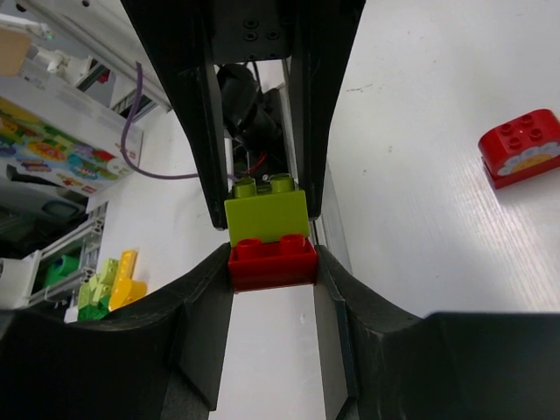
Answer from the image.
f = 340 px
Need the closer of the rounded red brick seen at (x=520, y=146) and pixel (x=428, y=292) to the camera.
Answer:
rounded red brick seen at (x=520, y=146)
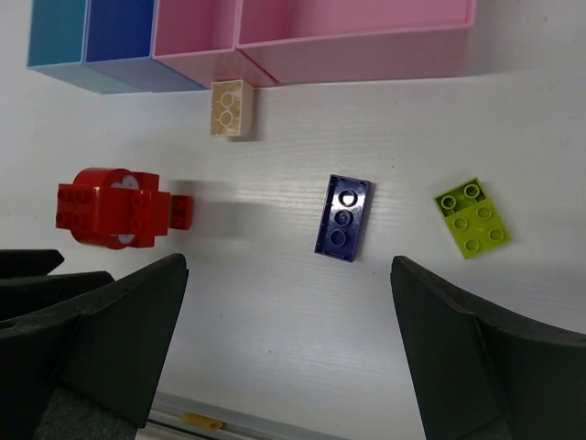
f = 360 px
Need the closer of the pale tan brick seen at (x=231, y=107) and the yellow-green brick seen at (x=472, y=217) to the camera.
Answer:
yellow-green brick
